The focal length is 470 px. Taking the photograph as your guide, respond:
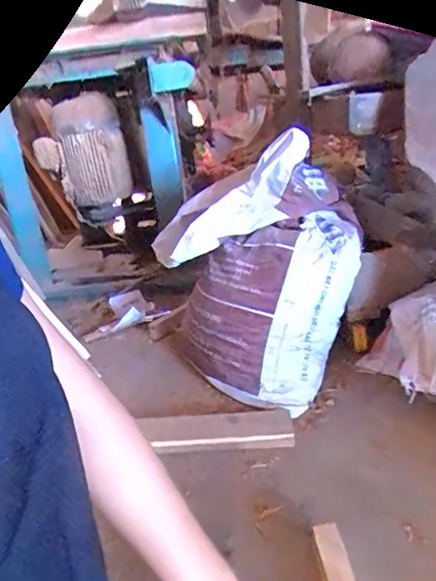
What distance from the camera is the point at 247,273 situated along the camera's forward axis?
0.859 metres

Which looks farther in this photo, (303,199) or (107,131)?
(107,131)

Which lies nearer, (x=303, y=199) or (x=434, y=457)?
(x=434, y=457)

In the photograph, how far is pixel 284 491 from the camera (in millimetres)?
695

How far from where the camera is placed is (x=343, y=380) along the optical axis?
3.128ft

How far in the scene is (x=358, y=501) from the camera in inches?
26.33

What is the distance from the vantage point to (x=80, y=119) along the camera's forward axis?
4.389 feet

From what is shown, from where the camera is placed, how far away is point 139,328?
122.0 cm

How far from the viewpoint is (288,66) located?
1.064m

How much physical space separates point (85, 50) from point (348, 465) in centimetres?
111.1

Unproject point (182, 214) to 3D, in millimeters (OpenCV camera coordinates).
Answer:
(-78, -168, 1034)

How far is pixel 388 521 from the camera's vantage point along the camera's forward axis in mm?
617

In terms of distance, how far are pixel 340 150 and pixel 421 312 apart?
1945 mm

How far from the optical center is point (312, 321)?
2.820ft

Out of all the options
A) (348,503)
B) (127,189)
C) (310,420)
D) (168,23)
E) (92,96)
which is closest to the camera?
(348,503)

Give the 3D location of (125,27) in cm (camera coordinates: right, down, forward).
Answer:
(-22.2, -62.8, 111.2)

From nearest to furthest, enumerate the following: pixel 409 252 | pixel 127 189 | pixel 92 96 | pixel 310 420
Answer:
pixel 310 420, pixel 409 252, pixel 92 96, pixel 127 189

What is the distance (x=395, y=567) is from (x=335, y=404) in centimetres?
32.5

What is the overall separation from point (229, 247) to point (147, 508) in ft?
1.845

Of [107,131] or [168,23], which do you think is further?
[107,131]

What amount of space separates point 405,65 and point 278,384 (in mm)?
595

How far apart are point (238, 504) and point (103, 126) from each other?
3.613 ft

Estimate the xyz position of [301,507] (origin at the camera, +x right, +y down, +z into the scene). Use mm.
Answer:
(119, 308, 659)
